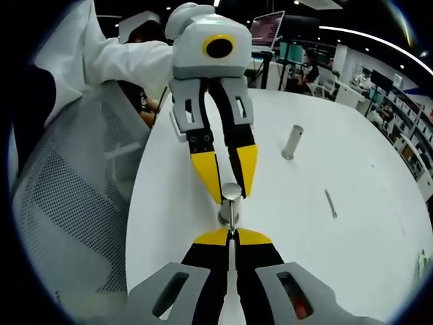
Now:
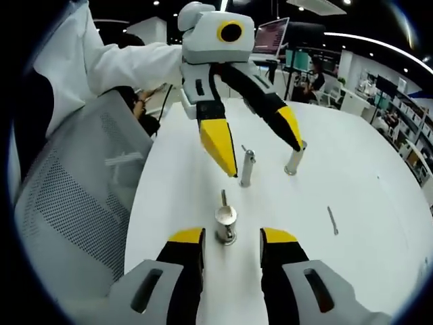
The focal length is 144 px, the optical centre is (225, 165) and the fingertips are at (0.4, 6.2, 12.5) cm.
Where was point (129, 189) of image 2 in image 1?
[127, 181]
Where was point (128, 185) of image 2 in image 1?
[126, 178]
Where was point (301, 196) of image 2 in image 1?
[298, 179]
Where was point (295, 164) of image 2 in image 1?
[292, 149]
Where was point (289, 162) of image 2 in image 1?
[286, 147]
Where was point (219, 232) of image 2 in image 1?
[221, 213]
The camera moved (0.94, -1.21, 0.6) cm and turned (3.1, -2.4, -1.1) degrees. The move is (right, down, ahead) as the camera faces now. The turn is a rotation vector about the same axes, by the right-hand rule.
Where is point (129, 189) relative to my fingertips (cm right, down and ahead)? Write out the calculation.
Match in image 1: (127, 181)
Lens distortion: too large to triangulate
Estimated depth ≈ 24.5 cm
Right of the camera ≈ -19.8 cm
Down from the camera ≈ 4.9 cm
From the fingertips = (right, down, depth) - fingertips = (-19.8, 4.9, 24.5) - (0.4, 6.2, 12.5) = (-20.2, -1.3, 12.0) cm
Would closing now pinch that exact spot? no
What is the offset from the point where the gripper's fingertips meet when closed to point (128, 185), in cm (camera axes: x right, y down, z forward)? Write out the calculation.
Match in image 1: (126, 178)
Lens distortion: too large to triangulate
Estimated depth ≈ 24.4 cm
Right of the camera ≈ -20.0 cm
Down from the camera ≈ 4.2 cm
From the fingertips = (right, down, depth) - fingertips = (-20.0, 4.2, 24.4) - (0.4, 6.2, 12.5) = (-20.4, -2.0, 11.9) cm
Would closing now pinch that exact spot? no
